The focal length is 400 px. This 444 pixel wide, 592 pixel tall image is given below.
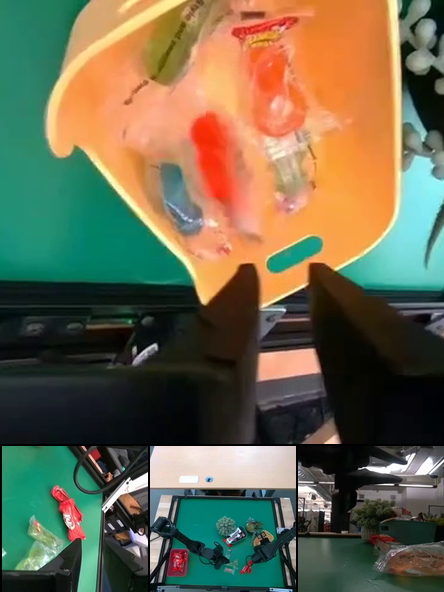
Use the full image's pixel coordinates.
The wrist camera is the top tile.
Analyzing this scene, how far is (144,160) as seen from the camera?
17.2 cm

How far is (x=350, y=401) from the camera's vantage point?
0.075 meters

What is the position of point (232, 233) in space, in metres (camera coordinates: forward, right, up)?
(0.208, 0.006, -0.006)

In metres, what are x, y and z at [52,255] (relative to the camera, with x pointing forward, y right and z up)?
(0.217, -0.090, -0.018)

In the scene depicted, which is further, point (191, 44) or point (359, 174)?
point (359, 174)

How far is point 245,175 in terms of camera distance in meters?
0.192

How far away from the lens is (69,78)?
0.095 metres

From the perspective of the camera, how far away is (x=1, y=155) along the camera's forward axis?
16.9 centimetres

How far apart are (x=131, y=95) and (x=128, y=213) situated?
71 millimetres

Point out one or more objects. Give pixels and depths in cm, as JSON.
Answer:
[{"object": "yellow basket", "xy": [375, 184], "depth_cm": 18.2}]

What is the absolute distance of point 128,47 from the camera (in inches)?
5.57

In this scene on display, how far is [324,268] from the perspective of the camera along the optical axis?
0.098 m

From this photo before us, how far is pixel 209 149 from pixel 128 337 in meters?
0.151

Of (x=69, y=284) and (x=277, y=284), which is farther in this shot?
(x=69, y=284)

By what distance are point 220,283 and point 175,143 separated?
7.5 centimetres

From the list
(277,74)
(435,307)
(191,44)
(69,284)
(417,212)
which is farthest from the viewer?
(435,307)

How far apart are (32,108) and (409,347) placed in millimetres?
156

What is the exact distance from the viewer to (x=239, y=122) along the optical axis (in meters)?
0.175
